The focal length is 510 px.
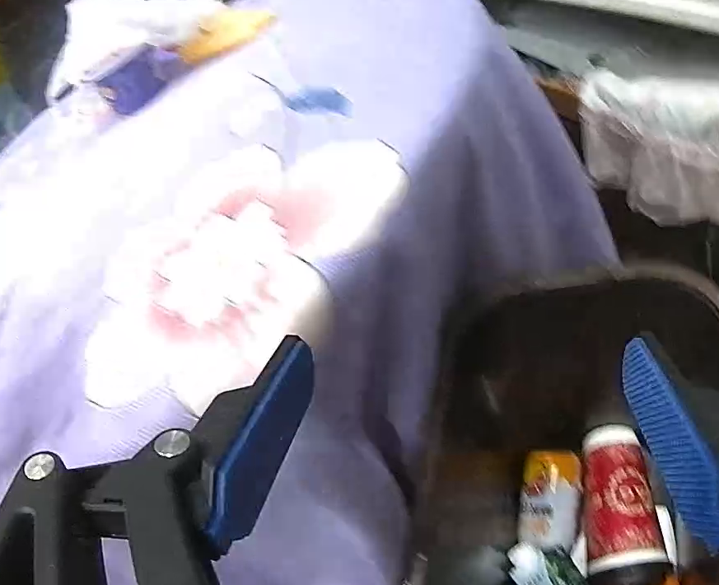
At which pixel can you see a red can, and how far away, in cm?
[620,508], 41.0 cm

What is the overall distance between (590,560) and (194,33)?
0.633 metres

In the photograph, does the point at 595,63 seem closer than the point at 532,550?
No

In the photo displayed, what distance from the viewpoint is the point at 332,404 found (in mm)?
200

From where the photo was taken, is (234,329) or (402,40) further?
(402,40)

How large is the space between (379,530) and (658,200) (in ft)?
2.173

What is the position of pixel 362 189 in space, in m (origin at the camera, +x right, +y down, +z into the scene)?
(0.001, -0.043, 0.210)

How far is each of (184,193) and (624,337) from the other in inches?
13.08

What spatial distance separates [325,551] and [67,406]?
131mm

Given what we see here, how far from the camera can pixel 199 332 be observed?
0.190 meters

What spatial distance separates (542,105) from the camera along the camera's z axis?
0.321 metres

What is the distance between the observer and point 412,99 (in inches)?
9.82

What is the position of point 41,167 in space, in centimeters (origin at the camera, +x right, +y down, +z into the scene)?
(-35.5, -11.4, 46.3)

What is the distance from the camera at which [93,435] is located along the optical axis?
175 millimetres

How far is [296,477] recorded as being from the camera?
0.190 m

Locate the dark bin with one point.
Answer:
[492,335]

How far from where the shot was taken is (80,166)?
0.397 metres

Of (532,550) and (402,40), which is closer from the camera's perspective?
(402,40)

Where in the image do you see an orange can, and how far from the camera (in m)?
[550,500], 0.459 m

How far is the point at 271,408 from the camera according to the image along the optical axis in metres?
0.101
